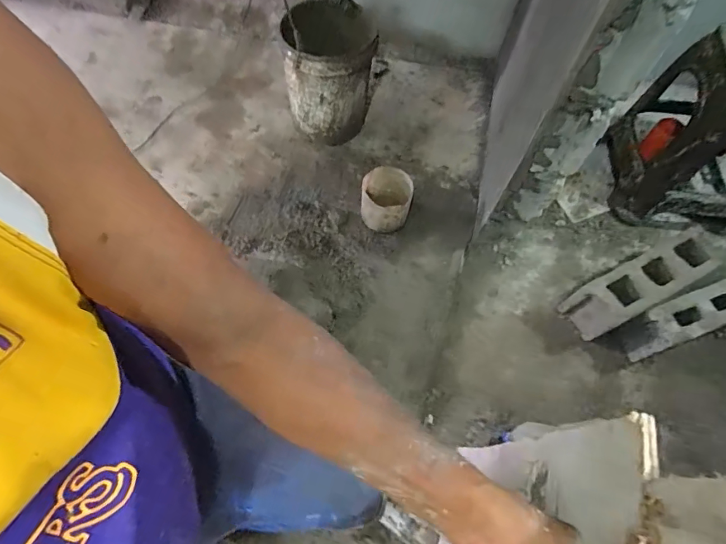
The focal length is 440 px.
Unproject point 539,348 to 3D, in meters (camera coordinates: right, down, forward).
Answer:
(0.534, 0.230, 1.387)

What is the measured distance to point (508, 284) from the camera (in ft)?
4.778

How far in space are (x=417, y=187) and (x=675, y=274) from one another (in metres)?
0.843

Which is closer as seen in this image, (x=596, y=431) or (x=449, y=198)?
(x=596, y=431)

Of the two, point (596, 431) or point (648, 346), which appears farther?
point (648, 346)

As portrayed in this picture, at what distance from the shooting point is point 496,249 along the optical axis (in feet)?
4.709

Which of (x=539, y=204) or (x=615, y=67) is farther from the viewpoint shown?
(x=539, y=204)

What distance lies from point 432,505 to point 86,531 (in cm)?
23.3

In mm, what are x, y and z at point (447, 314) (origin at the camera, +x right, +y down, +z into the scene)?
(262, 130, 1398)

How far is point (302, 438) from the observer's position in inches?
13.75

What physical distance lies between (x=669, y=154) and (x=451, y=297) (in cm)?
85.3

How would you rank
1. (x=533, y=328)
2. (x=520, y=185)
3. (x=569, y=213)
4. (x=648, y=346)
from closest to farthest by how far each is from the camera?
1. (x=520, y=185)
2. (x=648, y=346)
3. (x=533, y=328)
4. (x=569, y=213)

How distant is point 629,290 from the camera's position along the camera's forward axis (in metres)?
1.228

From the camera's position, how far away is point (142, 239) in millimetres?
232

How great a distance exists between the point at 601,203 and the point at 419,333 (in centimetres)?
83.9

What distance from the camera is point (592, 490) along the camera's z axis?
0.403 m

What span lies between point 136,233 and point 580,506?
0.431 meters

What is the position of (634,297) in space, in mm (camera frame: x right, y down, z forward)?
(714, 64, 1211)

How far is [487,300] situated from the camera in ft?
4.661

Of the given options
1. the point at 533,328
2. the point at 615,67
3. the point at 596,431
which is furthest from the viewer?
the point at 533,328

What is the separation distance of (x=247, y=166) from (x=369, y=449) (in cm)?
144.8

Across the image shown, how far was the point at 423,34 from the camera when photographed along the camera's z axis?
1.875m

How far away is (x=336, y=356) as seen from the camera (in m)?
0.350
